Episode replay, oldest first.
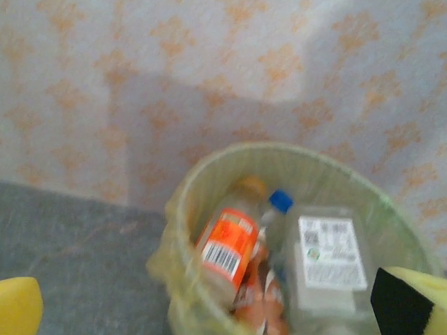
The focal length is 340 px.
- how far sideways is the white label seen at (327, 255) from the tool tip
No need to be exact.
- 0.13 metres to the right
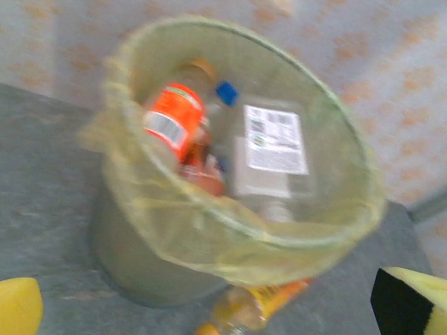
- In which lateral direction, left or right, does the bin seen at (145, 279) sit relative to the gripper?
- Left
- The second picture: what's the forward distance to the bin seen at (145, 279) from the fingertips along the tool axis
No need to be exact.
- 0.21 metres
